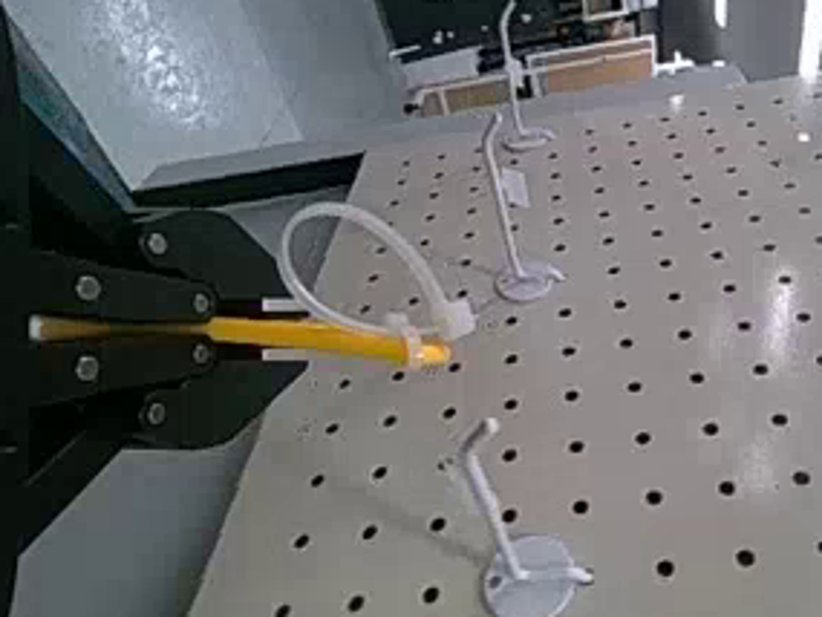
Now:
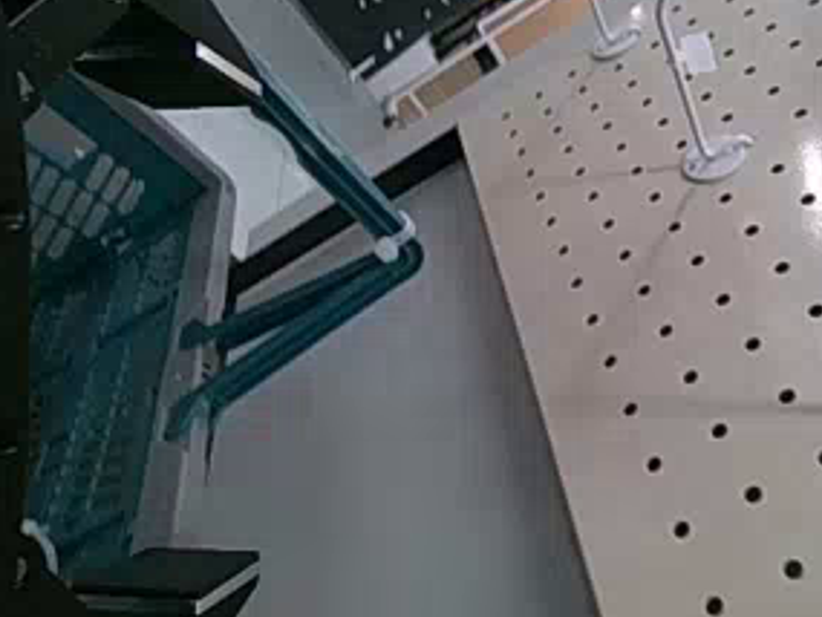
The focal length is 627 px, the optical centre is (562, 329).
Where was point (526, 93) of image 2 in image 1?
[433, 151]
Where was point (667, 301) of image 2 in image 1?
[409, 394]
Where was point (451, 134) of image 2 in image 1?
[356, 158]
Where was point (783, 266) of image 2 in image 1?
[512, 403]
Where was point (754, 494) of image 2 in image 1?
[356, 604]
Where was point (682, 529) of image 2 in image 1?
[282, 611]
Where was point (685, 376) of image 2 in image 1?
[376, 469]
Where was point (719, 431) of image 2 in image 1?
[369, 532]
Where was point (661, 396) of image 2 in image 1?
[348, 480]
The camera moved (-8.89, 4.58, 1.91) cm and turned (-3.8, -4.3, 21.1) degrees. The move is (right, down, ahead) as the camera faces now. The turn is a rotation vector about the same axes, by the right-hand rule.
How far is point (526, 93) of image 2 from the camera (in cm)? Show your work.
Same point in image 1: (433, 151)
Lens distortion: small
Corrected for the turn = (433, 151) rotated by (3.8, 4.3, -21.1) degrees = (416, 160)
Shift in x = 416 - 526 = -110 px
Pixels from centre = 416 - 562 = -146 px
Depth = (focal length · move right - pixels from centre · move ahead) / shift = (627 · (-8.89) - (-146) · 1.91) / (-110) = (-5574.03 - (-278.86)) / (-110) = -5295.17 / (-110) = 48.1 cm
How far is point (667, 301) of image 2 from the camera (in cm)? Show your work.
Same point in image 1: (409, 394)
Lens distortion: small
Corrected for the turn = (409, 394) rotated by (3.8, 4.3, -21.1) degrees = (483, 394)
Shift in x = 483 - 667 = -184 px
Pixels from centre = 483 - 562 = -79 px
Depth = (focal length · move right - pixels from centre · move ahead) / shift = (627 · (-8.89) - (-79) · 1.91) / (-184) = (-5574.03 - (-150.89)) / (-184) = -5423.14 / (-184) = 29.5 cm
